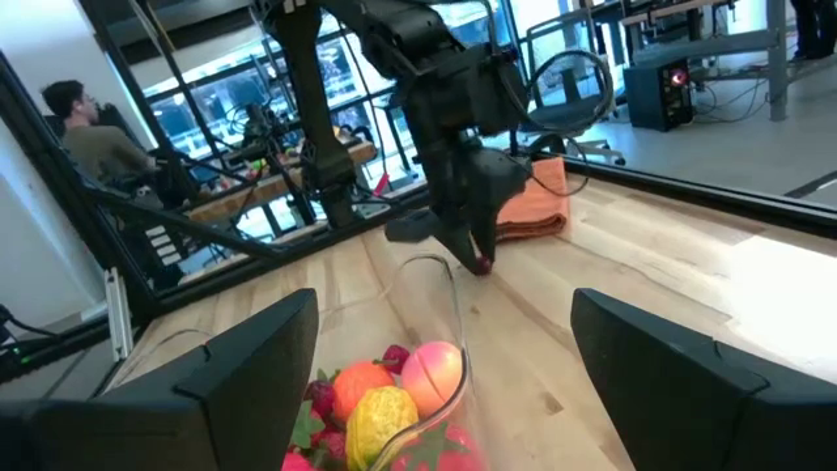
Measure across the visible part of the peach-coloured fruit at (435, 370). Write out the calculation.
True size ≈ 4.8 cm
Opposite edges: (410, 396), (458, 348)
Apparent size = √((458 - 410)² + (396 - 348)²) = 68 px
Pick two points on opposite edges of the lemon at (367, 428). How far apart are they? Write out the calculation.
True size ≈ 5.0 cm
Opposite edges: (347, 448), (406, 393)
Apparent size = √((406 - 347)² + (448 - 393)²) = 81 px
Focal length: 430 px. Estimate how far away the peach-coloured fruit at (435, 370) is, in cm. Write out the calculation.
Depth = focal length · true size / apparent size = 430 · 4.8 / 68 = 30.4 cm
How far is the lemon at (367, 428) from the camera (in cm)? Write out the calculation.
Depth = focal length · true size / apparent size = 430 · 5.0 / 81 = 26.5 cm
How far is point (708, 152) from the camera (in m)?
2.694
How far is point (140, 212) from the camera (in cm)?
66.8
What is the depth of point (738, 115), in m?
3.072
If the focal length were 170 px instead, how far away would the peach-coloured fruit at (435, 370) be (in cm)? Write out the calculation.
Depth = focal length · true size / apparent size = 170 · 4.8 / 68 = 12.0 cm
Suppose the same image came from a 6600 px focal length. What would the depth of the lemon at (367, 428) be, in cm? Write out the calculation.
Depth = focal length · true size / apparent size = 6600 · 5.0 / 81 = 407.4 cm
